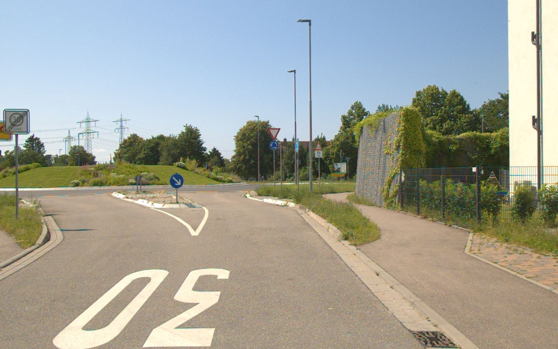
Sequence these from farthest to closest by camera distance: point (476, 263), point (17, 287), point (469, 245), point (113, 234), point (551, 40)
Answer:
point (551, 40) → point (113, 234) → point (469, 245) → point (476, 263) → point (17, 287)

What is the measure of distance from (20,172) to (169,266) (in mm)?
44762

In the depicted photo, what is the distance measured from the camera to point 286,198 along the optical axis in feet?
92.4

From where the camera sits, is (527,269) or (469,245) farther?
(469,245)

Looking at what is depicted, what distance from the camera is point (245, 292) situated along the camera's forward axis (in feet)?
24.2

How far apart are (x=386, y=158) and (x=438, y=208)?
6.54 metres

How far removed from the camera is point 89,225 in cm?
1730

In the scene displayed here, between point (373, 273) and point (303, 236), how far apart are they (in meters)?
4.80

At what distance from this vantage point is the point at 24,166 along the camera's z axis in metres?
52.1

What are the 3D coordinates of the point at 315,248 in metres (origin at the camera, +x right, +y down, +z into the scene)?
(0.73, 1.43, 11.52)

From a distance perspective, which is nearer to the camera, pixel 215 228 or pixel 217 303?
pixel 217 303

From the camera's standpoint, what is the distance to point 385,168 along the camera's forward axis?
24.2 m

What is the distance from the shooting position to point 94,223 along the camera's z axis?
59.4ft

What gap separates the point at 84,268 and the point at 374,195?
1770 cm

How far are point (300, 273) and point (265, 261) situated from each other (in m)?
1.24

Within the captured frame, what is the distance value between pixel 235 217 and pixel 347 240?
6.51 meters

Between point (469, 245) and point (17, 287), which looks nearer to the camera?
point (17, 287)

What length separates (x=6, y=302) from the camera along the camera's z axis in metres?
7.31

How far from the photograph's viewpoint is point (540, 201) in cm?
1406

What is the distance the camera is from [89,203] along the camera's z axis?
28.2 m

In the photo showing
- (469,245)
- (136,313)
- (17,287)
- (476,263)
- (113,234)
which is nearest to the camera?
(136,313)

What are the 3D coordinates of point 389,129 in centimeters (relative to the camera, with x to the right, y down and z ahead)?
(463, -181, 2387)

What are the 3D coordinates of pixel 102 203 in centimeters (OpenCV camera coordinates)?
(-860, 134, 2806)
